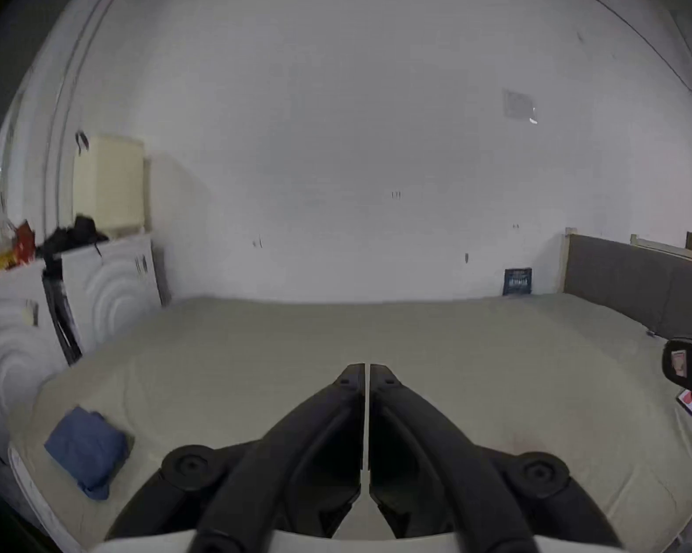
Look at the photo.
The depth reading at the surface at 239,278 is 117.9 cm.
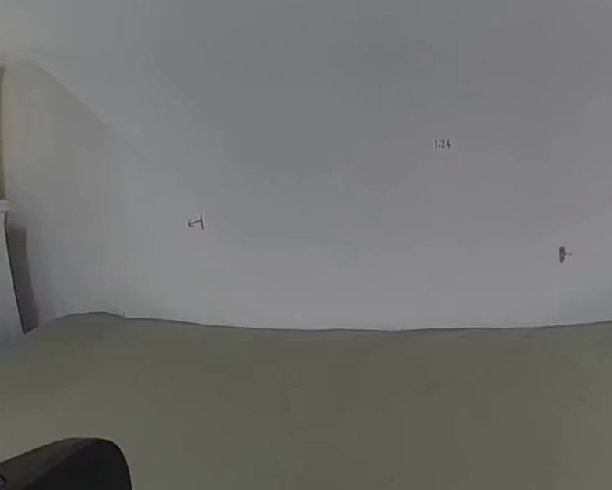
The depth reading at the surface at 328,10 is 101.8 cm.
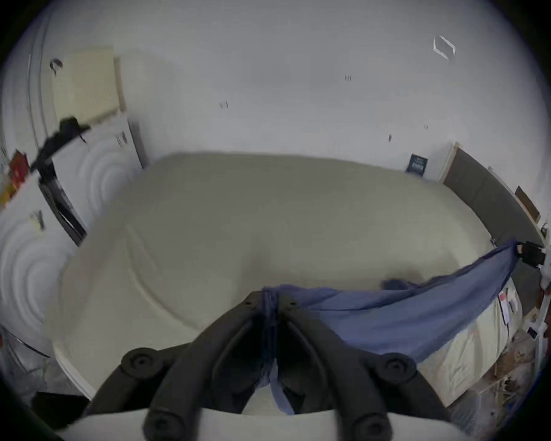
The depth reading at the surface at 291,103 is 78.2 cm.
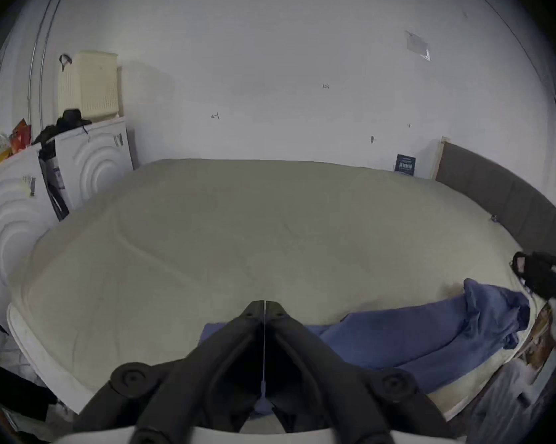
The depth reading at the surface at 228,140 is 105.4 cm.
